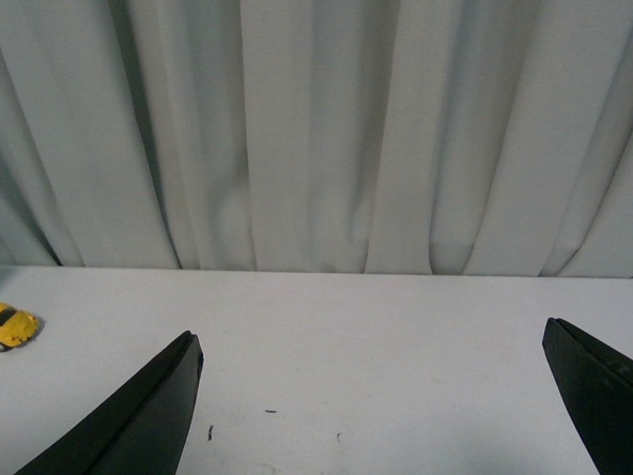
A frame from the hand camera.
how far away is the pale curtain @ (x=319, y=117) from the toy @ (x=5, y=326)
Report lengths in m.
0.388
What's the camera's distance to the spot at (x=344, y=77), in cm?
40.9
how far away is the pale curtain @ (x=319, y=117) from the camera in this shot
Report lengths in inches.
16.8
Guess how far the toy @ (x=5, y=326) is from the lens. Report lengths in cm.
43.8
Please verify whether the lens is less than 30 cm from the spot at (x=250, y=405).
no
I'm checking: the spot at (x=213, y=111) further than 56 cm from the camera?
no
